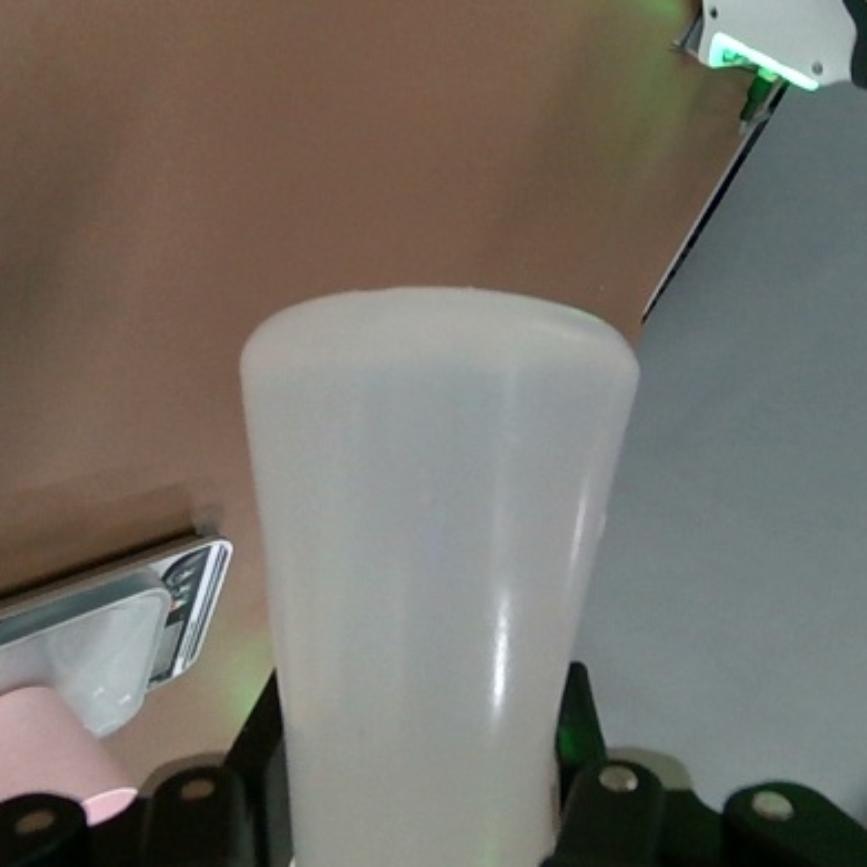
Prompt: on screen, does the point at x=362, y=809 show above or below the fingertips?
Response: below

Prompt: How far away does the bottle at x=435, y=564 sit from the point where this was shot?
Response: around 117 millimeters

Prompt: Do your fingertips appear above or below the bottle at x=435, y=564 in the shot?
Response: below

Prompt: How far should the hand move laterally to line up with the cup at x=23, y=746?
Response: 223 millimeters left

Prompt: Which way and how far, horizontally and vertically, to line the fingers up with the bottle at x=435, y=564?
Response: 3 millimeters right and 41 millimeters up

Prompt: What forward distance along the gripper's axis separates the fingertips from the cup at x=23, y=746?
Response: around 257 millimeters

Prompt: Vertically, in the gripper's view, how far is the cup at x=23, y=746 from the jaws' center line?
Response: 153 millimeters down

